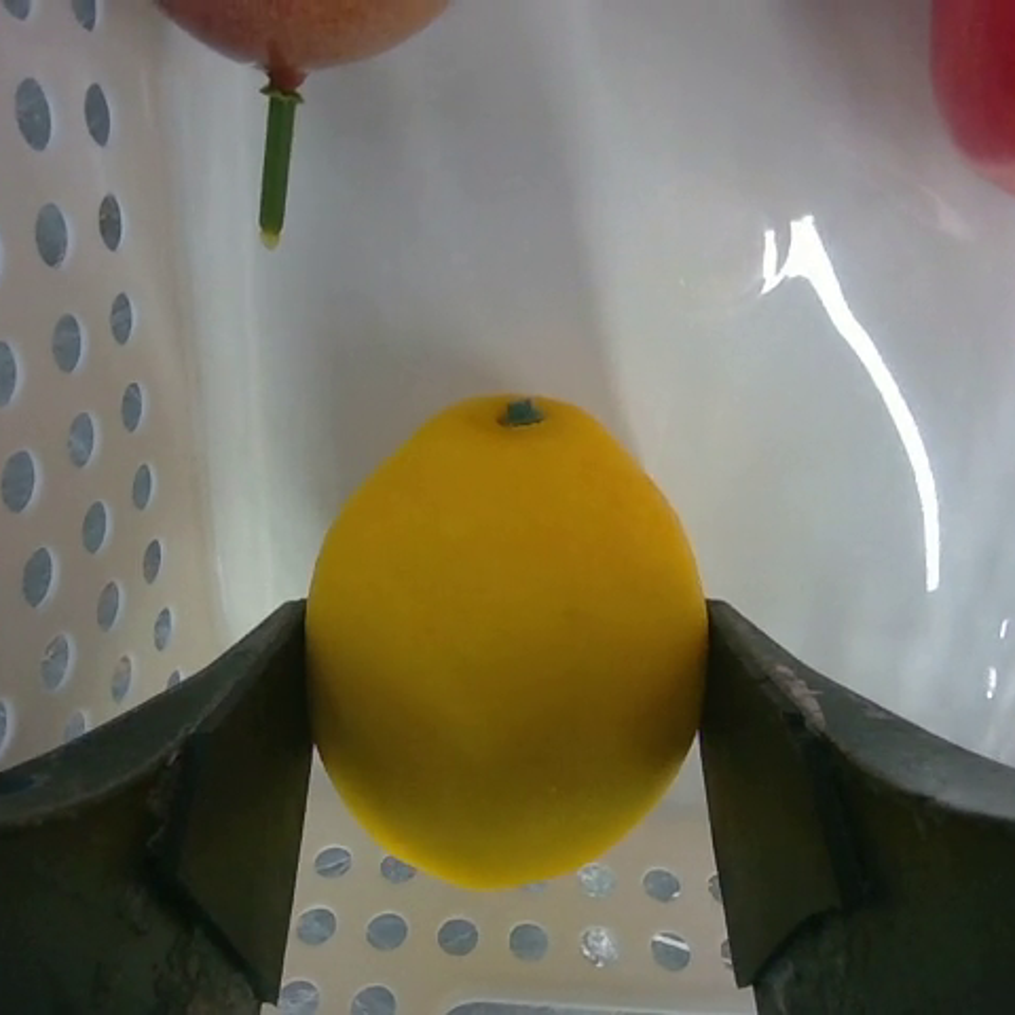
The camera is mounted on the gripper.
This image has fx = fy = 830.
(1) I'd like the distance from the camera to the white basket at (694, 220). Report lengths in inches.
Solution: About 5.5 in
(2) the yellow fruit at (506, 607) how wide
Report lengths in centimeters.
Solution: About 5.9 cm
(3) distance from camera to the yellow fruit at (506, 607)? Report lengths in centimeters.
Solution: About 11.2 cm
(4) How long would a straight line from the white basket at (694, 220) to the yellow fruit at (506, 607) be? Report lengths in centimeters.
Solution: About 7.5 cm
